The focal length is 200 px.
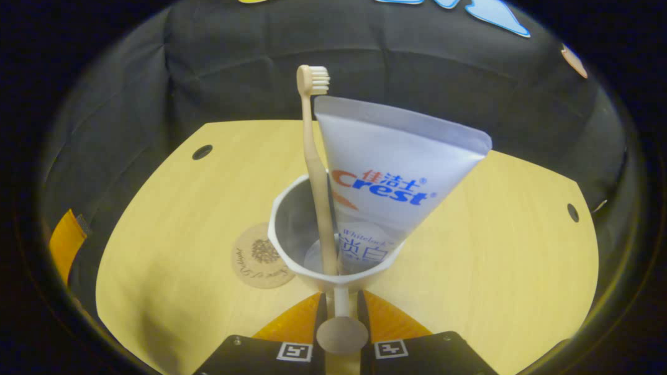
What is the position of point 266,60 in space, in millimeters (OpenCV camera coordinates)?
(-192, -413, 431)

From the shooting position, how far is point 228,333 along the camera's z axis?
0.464ft

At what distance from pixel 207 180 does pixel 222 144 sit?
0.413ft

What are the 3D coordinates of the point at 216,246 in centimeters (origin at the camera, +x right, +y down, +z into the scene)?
(-15.9, 8.6, 22.4)

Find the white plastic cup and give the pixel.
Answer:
(296,231)

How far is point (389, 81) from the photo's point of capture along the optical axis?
404 mm

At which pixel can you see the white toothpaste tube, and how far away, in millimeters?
(391, 172), 56 millimeters

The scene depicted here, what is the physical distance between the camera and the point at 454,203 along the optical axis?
10.14 inches

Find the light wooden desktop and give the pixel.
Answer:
(501, 253)

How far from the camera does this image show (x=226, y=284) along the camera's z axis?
0.616 feet

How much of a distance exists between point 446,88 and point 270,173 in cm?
44.0

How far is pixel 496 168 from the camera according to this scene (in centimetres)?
30.9

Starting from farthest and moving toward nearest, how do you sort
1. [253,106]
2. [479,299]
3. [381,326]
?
[253,106]
[479,299]
[381,326]

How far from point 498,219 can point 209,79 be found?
2.913ft

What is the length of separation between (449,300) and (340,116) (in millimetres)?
236

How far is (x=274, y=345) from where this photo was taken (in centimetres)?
5.7

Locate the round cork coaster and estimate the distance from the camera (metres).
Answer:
(259, 256), 0.214 metres

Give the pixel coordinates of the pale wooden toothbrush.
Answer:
(317, 165)

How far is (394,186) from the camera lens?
59 millimetres

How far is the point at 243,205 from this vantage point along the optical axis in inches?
10.67

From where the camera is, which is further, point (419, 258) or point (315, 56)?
point (315, 56)

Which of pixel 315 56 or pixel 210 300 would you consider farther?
pixel 315 56
